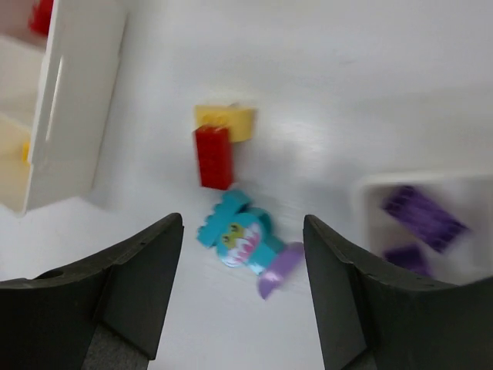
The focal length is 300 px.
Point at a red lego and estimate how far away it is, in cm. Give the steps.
Pixel: (214, 156)
Edge pixels: (211, 126), (218, 189)
Span in pixels = √((218 - 211)² + (189 - 126)²) = 63 px
Actual span ≈ 6.5 cm
Depth = focal length × actual span / span in pixels = 300 × 6.5 / 63 = 31.0 cm
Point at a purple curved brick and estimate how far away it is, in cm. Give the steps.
Pixel: (425, 219)
Edge pixels: (392, 193), (453, 240)
Span in pixels = √((453 - 392)² + (240 - 193)²) = 77 px
Actual span ≈ 6.1 cm
Depth = focal length × actual span / span in pixels = 300 × 6.1 / 77 = 23.8 cm
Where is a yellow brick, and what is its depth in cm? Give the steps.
Pixel: (239, 119)
Edge pixels: (196, 124), (253, 124)
Span in pixels = 253 - 196 = 57 px
Actual span ≈ 6.0 cm
Depth = focal length × actual span / span in pixels = 300 × 6.0 / 57 = 31.6 cm
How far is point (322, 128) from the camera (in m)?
0.298
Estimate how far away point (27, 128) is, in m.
0.355
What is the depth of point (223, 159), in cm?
30.2
